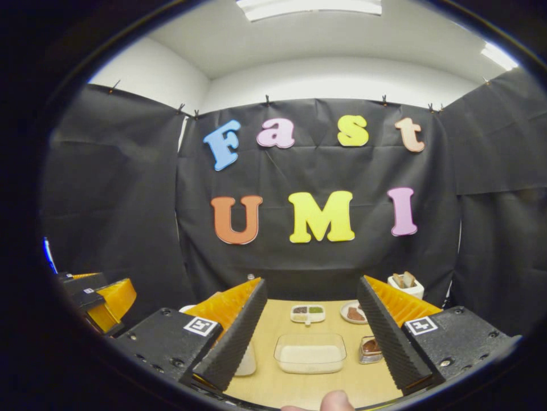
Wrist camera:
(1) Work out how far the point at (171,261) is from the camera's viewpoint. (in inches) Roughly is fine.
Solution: roughly 37 in
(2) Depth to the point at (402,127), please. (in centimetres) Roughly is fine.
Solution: roughly 88 cm
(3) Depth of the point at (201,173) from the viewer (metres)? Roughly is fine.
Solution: roughly 1.12 m
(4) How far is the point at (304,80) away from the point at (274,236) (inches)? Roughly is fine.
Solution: roughly 62 in
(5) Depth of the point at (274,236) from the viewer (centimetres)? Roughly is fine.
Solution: roughly 100 cm
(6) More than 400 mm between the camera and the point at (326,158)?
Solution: yes
